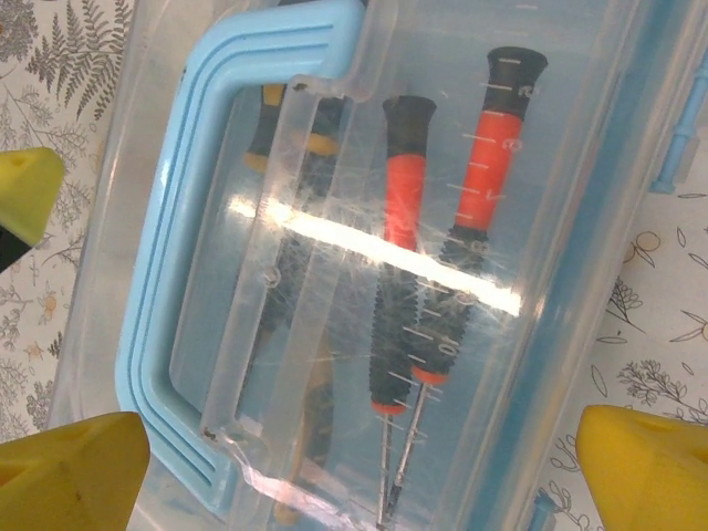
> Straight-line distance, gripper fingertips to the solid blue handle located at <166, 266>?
7.5 centimeters
